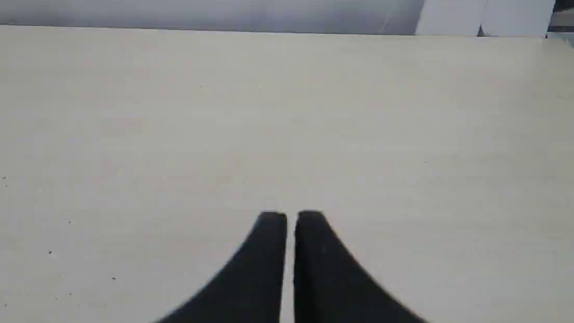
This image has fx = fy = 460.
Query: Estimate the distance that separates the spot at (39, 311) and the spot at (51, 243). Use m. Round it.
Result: approximately 0.06m
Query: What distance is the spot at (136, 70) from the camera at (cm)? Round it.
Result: approximately 54cm
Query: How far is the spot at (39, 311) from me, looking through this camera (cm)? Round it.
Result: approximately 28cm
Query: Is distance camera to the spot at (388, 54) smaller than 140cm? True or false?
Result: true
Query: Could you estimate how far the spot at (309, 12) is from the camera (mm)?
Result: approximately 678mm
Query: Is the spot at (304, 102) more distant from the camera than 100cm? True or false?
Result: false
